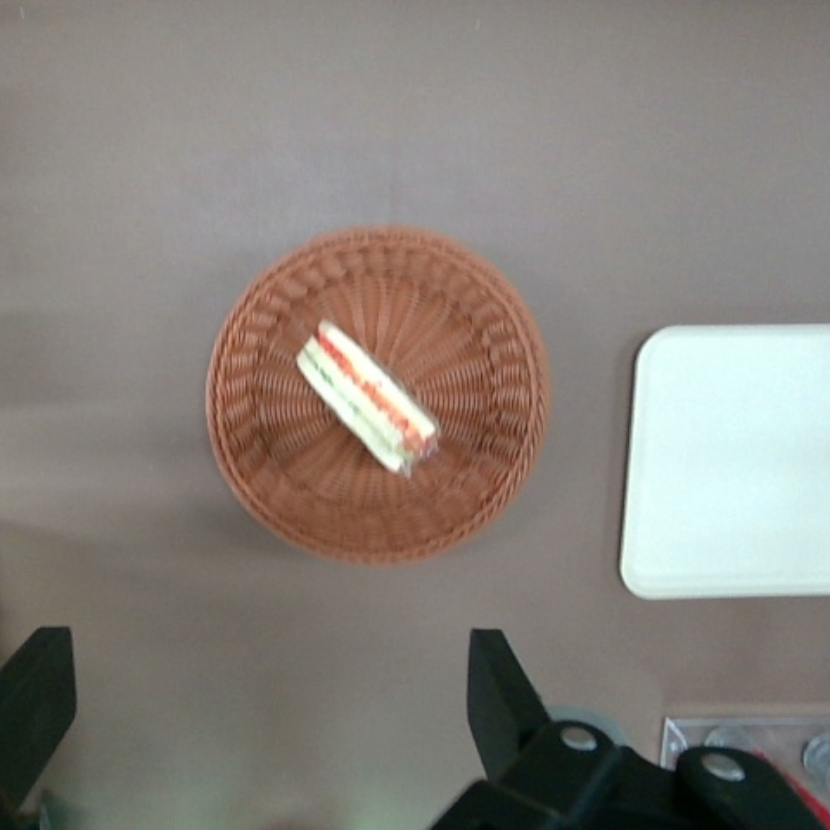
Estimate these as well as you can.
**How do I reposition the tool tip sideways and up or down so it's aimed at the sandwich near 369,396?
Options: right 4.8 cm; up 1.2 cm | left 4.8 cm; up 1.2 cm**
right 4.8 cm; up 1.2 cm

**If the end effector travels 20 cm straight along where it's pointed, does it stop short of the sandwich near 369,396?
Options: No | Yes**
Yes

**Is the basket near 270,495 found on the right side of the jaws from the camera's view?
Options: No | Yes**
No

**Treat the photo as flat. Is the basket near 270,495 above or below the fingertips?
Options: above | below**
above

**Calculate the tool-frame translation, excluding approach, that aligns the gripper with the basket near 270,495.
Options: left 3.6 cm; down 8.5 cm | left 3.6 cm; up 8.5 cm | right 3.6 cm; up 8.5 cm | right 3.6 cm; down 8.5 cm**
left 3.6 cm; down 8.5 cm

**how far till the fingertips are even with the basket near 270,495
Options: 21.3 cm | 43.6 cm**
43.6 cm

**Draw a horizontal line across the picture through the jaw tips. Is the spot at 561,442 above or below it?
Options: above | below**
above

